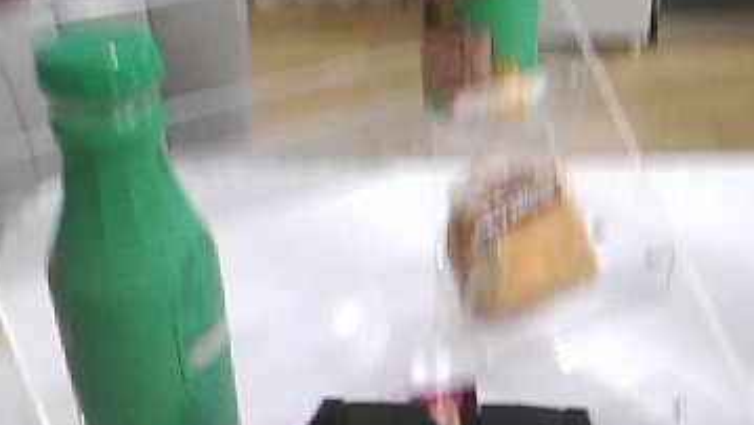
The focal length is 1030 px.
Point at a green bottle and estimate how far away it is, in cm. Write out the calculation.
Position in the image: (133, 268)
Endpoints: (48, 279), (213, 246)
Size in pixels = √((213 - 48)² + (279 - 246)²) = 168 px
Actual size ≈ 6.2 cm
Distance from the camera = focal length · actual size / size in pixels = 1030 · 6.2 / 168 = 38.0 cm
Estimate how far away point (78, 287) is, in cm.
39.0
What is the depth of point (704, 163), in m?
0.964
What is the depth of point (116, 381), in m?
0.408
